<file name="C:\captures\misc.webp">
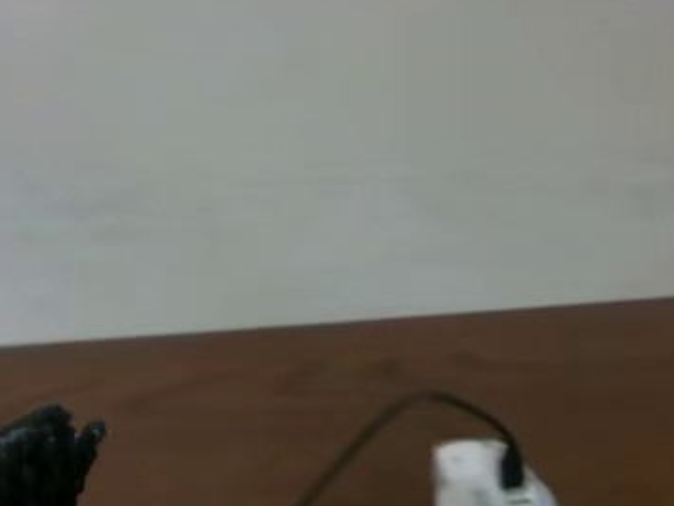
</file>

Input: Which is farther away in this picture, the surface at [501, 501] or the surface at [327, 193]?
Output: surface at [327, 193]
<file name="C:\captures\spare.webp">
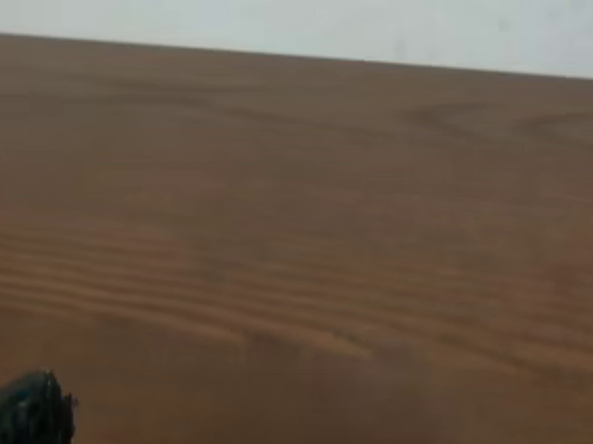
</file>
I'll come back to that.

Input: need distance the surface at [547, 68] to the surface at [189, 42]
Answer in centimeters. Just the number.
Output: 33
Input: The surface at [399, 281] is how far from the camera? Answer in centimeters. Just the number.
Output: 37
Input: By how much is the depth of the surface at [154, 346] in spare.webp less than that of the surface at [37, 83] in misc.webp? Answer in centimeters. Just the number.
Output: 19
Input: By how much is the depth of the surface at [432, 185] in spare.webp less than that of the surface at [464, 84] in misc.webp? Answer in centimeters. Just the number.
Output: 11
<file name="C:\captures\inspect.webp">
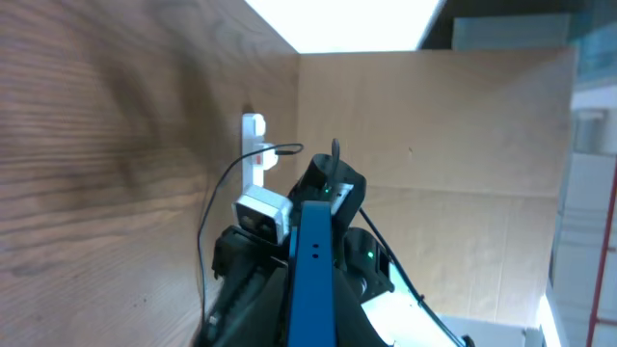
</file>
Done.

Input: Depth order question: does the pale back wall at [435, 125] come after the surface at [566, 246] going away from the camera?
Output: No
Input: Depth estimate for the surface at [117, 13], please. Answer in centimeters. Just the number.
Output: 30
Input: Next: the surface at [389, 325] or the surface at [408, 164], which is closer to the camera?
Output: surface at [389, 325]
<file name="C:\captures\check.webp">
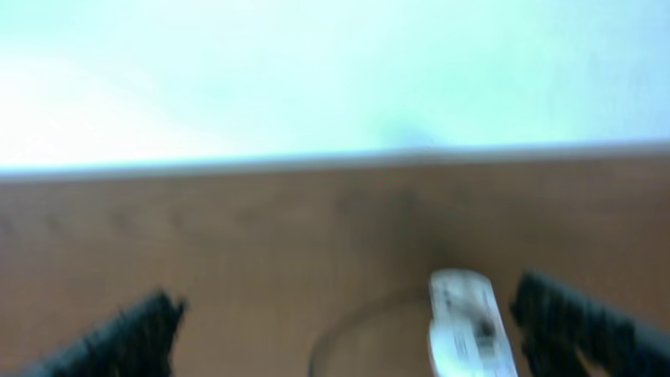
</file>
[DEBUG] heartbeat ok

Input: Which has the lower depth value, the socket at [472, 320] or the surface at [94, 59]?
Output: socket at [472, 320]
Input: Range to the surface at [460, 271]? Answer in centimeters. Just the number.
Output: 40
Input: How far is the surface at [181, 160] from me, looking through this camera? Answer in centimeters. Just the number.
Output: 55
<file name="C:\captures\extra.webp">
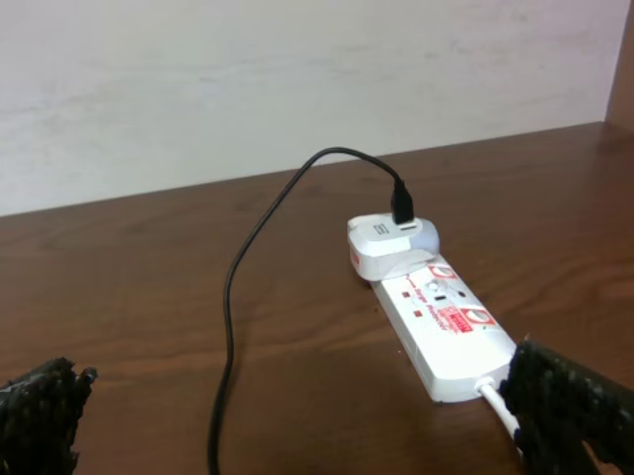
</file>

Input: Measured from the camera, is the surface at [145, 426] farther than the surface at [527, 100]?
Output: No
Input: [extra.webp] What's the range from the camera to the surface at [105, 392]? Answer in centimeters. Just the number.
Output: 30
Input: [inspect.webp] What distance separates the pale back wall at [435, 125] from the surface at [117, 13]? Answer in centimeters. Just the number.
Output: 83
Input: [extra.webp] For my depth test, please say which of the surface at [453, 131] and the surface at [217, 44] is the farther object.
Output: surface at [453, 131]
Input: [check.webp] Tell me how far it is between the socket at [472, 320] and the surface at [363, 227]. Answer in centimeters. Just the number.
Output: 17
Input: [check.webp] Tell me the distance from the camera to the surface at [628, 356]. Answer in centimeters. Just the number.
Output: 6
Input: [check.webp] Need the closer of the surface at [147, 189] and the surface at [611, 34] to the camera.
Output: surface at [611, 34]
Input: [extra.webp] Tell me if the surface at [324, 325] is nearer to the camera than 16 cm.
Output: No
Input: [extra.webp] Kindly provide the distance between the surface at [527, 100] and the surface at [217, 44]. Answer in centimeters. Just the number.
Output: 45
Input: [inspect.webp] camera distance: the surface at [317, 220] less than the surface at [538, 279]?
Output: Yes
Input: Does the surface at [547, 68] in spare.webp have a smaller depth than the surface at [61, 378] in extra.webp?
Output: No
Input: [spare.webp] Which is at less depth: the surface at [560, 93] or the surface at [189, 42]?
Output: surface at [560, 93]
